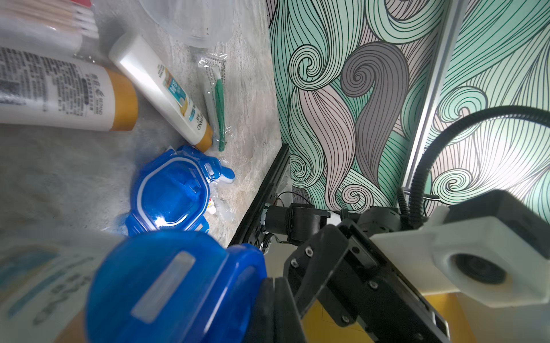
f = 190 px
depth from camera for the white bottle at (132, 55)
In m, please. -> 0.149 m.
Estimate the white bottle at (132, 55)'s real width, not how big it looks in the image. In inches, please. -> 1.2 in.
